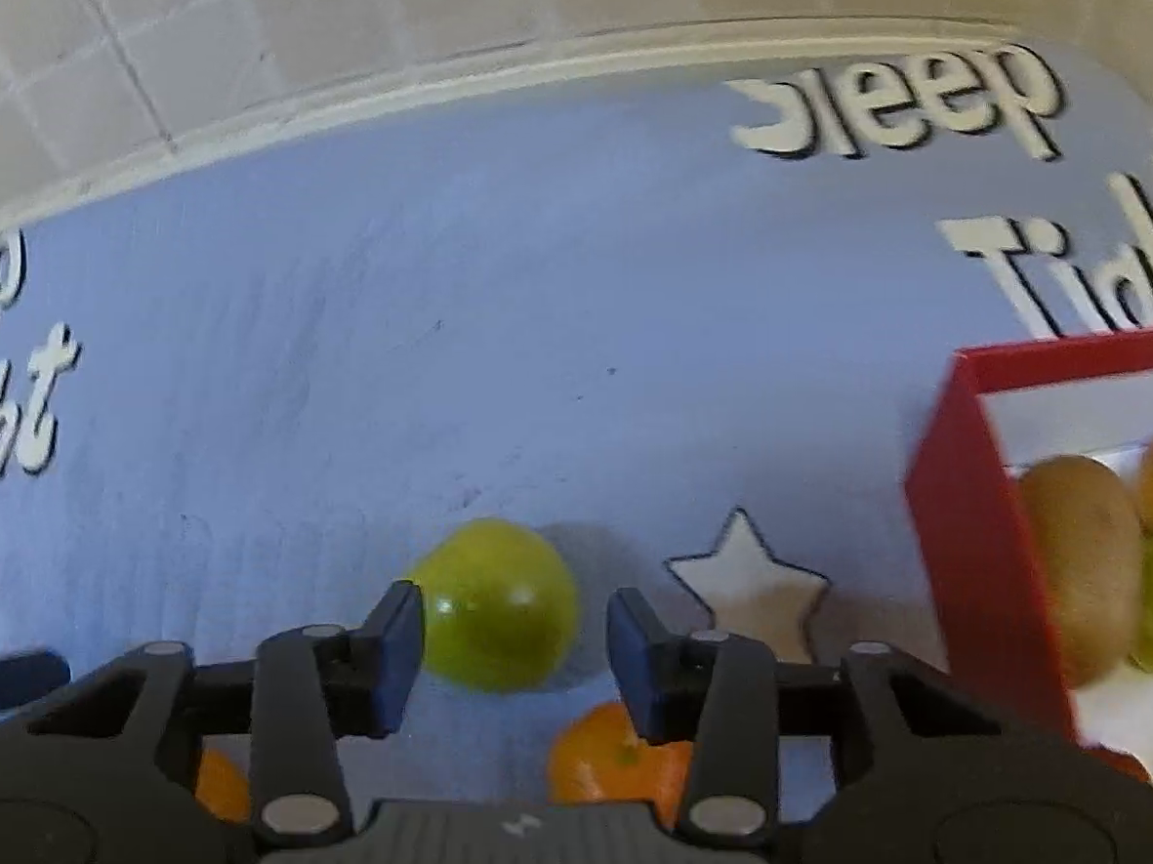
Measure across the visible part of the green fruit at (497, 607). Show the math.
Real size: about 4.7 cm
Edge pixels: (480, 519), (513, 690)
Size in the image = sqrt((513 - 480)^2 + (690 - 519)^2) = 174 px
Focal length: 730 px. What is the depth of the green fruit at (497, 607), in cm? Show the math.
Depth = focal length * real size / size in the image = 730 * 4.7 / 174 = 19.7 cm
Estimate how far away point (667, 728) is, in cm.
9.3
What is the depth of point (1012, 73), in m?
0.266
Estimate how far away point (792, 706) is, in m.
0.084
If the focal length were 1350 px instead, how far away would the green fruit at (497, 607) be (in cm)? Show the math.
Depth = focal length * real size / size in the image = 1350 * 4.7 / 174 = 36.5 cm
